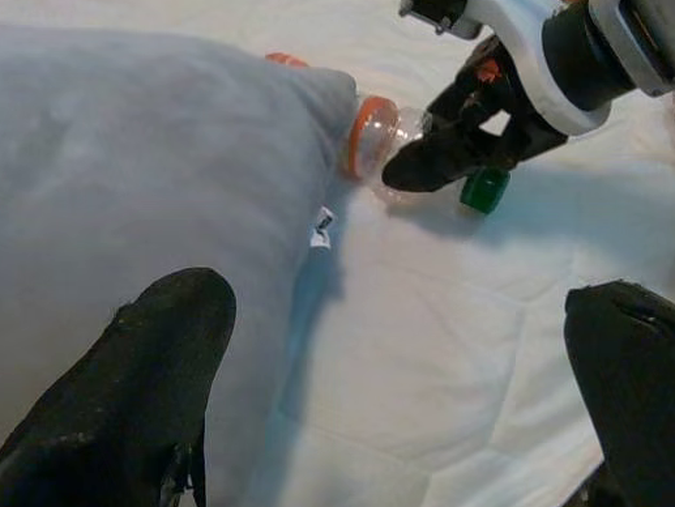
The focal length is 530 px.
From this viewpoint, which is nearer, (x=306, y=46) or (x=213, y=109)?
(x=213, y=109)

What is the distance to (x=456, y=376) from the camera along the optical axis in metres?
0.30

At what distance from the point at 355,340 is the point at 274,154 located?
0.399 feet

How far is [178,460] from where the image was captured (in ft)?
0.26

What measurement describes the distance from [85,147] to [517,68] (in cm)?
18.0

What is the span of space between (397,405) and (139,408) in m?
0.25

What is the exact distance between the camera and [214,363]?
0.317 feet

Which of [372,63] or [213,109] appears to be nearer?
[213,109]

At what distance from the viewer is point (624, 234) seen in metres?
0.33

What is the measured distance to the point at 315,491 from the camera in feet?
0.91

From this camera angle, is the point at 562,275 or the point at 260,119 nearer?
the point at 260,119

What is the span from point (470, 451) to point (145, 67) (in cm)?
25.2

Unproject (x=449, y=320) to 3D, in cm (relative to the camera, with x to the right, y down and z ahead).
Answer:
(6.6, 4.0, 31.5)

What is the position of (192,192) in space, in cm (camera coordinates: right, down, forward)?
(-5.7, -2.4, 21.4)

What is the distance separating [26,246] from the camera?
19.0 cm

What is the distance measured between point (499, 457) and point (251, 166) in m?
0.20

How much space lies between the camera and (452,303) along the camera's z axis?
1.048 feet

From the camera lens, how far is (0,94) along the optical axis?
0.22 m

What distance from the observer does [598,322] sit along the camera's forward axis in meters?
0.09

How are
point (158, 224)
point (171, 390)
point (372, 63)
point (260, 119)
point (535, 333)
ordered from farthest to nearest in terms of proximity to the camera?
point (372, 63) > point (535, 333) > point (260, 119) > point (158, 224) > point (171, 390)

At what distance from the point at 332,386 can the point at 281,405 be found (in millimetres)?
29

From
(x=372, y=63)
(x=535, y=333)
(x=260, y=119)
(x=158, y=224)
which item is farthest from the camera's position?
(x=372, y=63)

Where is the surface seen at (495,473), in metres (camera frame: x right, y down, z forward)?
(0.087, 0.121, 0.291)
